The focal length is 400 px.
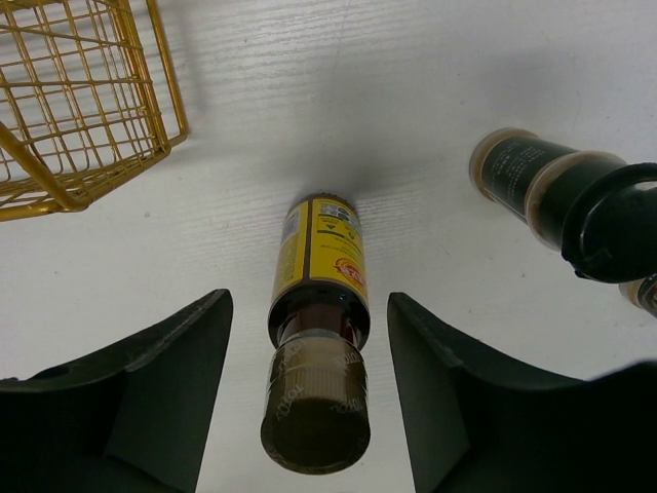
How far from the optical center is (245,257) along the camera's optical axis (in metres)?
0.244

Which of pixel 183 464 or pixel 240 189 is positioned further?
pixel 240 189

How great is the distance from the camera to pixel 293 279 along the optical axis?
14.3cm

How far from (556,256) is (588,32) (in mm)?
120

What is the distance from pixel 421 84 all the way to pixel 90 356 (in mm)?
190

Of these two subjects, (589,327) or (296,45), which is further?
(589,327)

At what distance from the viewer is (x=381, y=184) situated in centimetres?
22.5

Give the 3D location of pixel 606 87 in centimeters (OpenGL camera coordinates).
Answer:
(14.5, 8.5, -20.4)

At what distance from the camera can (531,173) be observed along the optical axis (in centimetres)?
16.0

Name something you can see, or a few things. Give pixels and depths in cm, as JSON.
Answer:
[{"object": "slim yellow bottle", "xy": [316, 262], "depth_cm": 15.0}]

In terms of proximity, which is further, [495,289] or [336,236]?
[495,289]

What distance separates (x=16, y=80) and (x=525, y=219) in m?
0.253

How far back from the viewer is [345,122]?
21.2cm

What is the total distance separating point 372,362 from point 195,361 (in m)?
0.185

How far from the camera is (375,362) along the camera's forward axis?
0.275 m

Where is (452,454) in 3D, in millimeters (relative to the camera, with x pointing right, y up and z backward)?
(24, -38, -75)

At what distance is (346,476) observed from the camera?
0.321 meters

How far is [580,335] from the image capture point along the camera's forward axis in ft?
0.868
